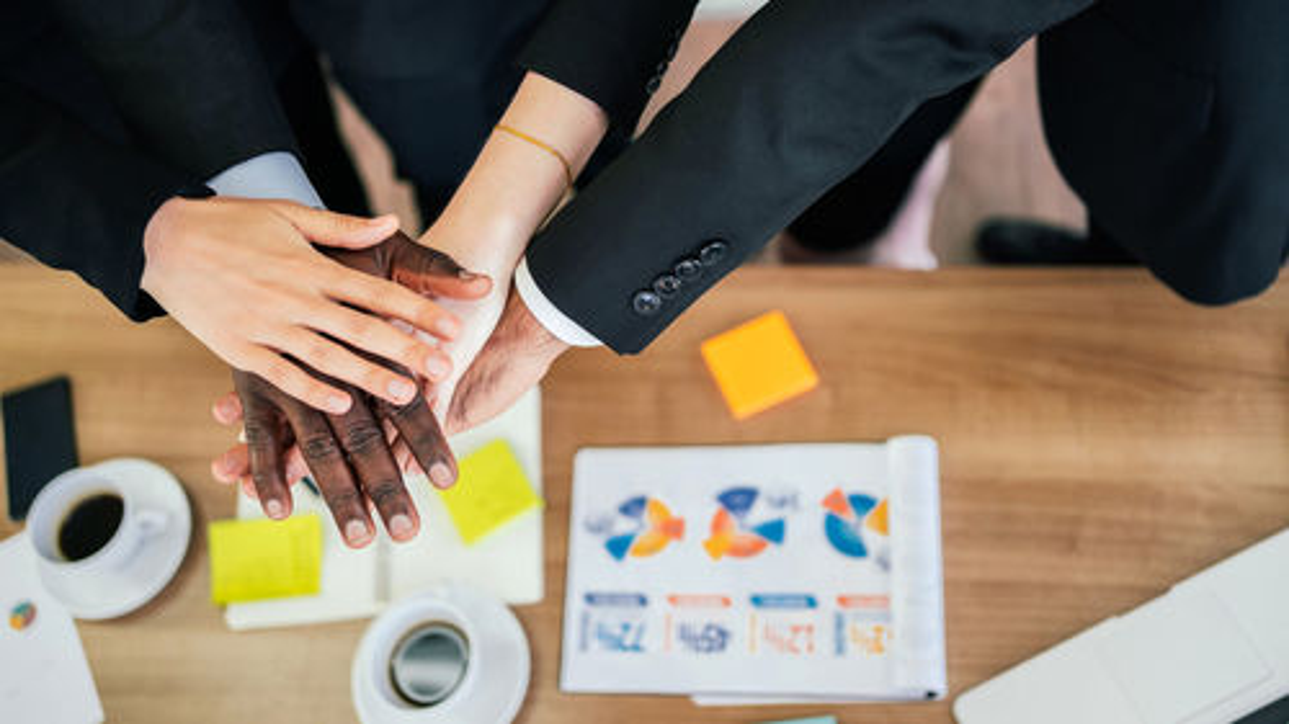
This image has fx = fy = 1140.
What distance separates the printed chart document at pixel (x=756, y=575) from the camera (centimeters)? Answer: Roughly 91.0cm.
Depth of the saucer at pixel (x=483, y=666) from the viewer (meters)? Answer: Roughly 0.837m.
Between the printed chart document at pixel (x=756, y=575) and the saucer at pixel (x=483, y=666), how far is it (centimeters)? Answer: Roughly 22.6cm.
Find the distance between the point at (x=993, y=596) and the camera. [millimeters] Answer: Roughly 893mm.
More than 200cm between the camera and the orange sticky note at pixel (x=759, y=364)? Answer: Nope.
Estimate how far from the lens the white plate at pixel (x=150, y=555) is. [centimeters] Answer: Roughly 92.0cm.
